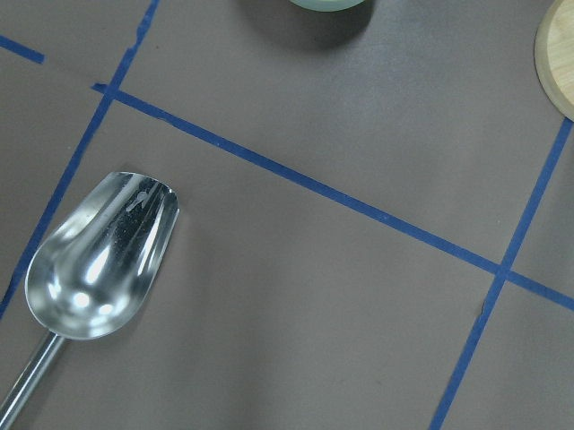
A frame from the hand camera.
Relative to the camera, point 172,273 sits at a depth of 38.4 cm.
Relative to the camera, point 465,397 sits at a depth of 37.6 cm.
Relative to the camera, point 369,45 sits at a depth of 39.5 cm.
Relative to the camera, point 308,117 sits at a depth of 39.1 cm.
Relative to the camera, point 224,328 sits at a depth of 37.9 cm.
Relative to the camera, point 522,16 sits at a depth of 39.7 cm.
